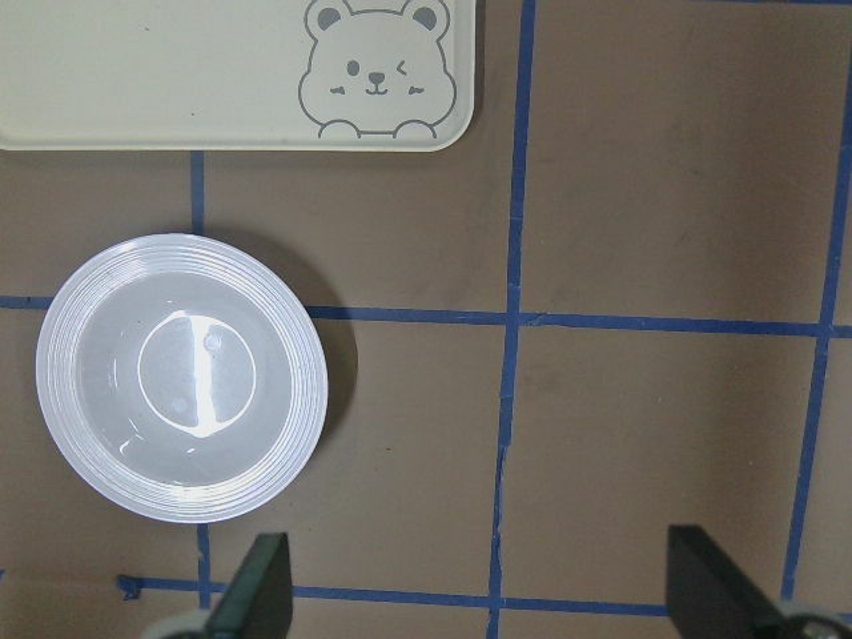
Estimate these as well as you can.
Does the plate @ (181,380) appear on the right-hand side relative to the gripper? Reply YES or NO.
NO.
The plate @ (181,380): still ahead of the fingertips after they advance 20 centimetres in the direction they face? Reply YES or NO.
YES.
